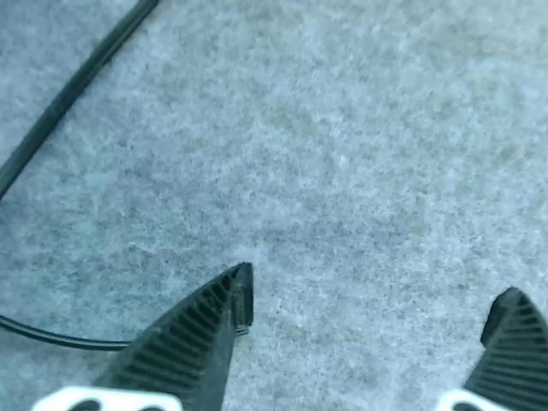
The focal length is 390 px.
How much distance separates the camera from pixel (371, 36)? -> 0.149 m
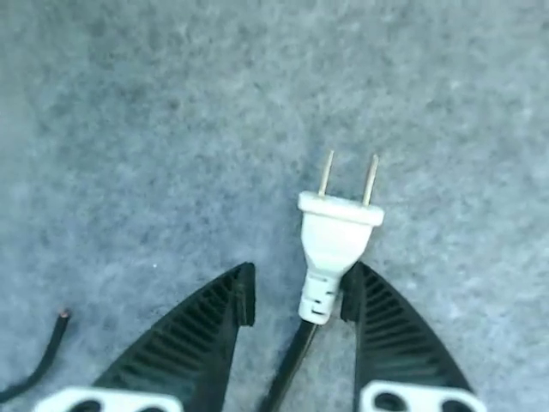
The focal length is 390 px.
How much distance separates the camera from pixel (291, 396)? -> 0.126 m
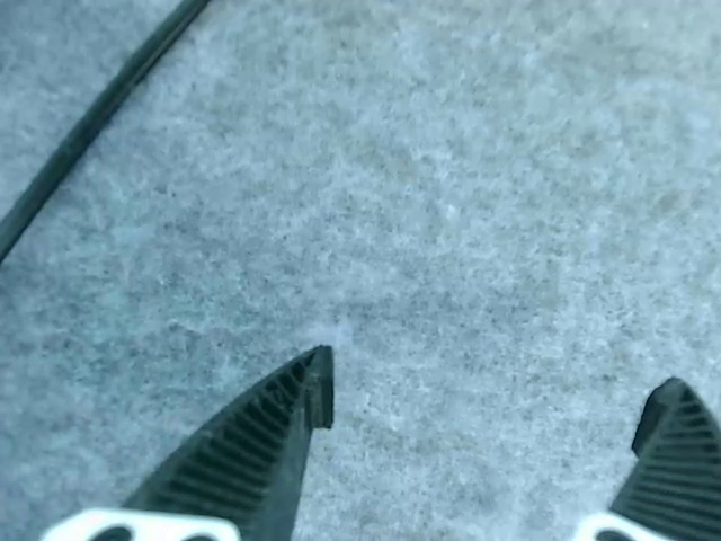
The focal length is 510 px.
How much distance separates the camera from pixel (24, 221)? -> 0.134 m
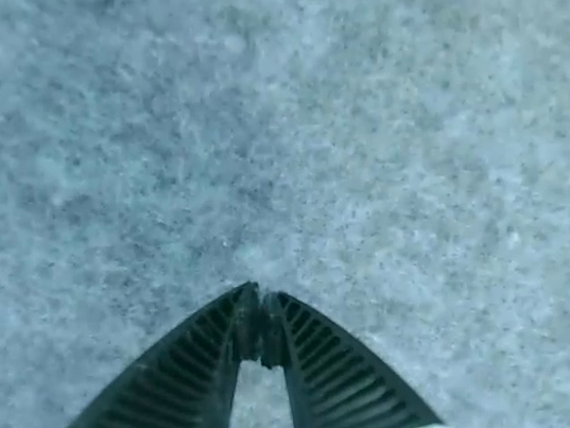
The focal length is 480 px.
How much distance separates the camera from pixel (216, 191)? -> 0.133 m
